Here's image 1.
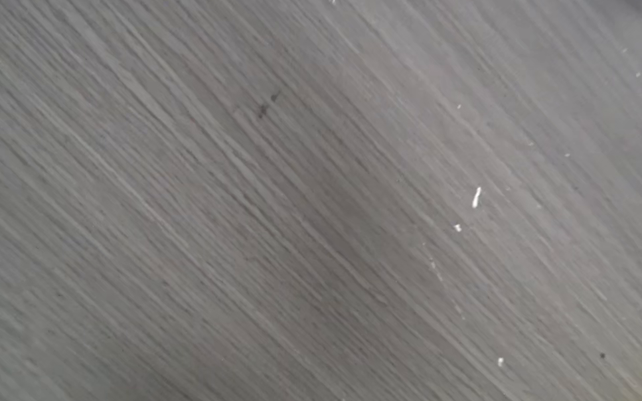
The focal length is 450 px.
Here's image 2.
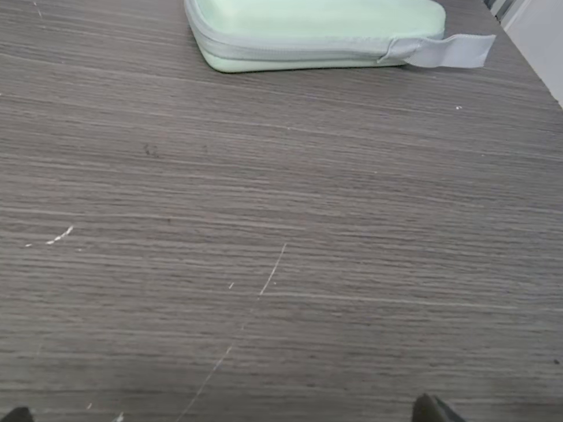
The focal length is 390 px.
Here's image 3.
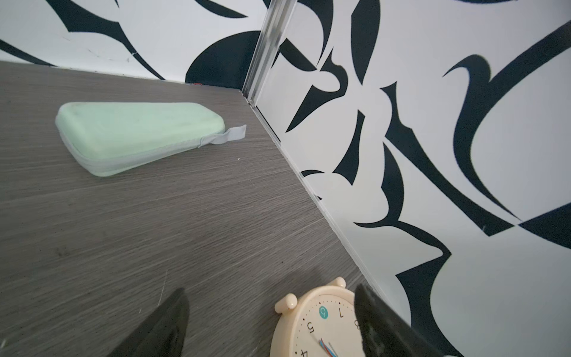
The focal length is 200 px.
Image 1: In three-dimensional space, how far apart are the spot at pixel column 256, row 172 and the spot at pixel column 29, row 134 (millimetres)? About 72 mm
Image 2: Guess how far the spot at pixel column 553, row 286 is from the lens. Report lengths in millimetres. About 216 mm
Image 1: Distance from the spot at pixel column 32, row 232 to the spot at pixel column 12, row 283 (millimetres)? About 15 mm
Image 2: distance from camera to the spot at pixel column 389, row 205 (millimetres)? About 214 mm
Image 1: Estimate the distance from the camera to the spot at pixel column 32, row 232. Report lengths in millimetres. About 135 mm
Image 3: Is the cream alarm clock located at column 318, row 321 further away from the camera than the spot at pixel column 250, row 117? No
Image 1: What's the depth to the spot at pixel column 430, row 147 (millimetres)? About 199 mm
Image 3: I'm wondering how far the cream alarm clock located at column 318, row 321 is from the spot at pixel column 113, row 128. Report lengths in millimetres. About 264 mm
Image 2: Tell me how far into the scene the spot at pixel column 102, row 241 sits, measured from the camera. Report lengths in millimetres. About 157 mm
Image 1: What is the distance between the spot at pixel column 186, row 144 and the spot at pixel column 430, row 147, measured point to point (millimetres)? About 102 mm
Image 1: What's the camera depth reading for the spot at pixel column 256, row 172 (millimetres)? About 167 mm
